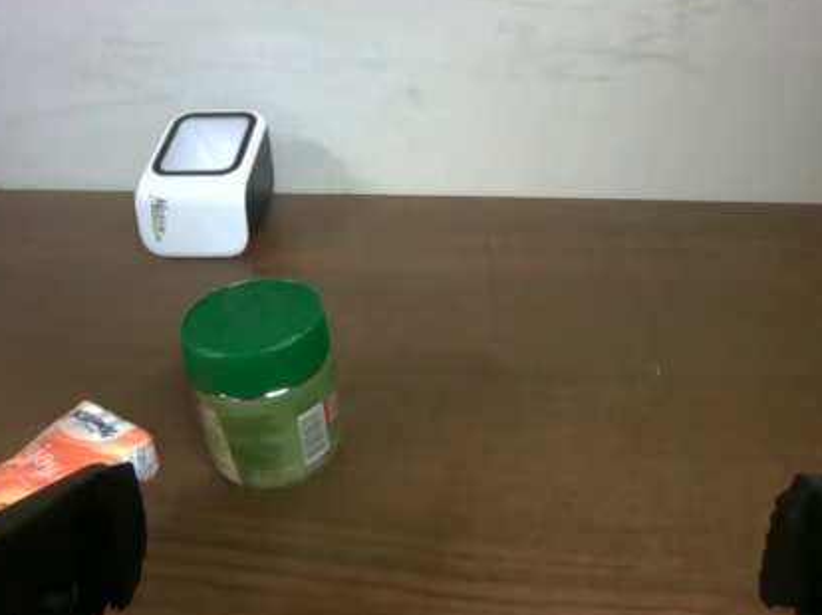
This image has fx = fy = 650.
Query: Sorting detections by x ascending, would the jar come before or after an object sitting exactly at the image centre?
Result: before
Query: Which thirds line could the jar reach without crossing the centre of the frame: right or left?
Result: left
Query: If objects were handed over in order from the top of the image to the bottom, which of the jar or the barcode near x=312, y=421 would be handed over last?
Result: the barcode
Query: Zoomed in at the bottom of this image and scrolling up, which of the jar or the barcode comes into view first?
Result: the barcode
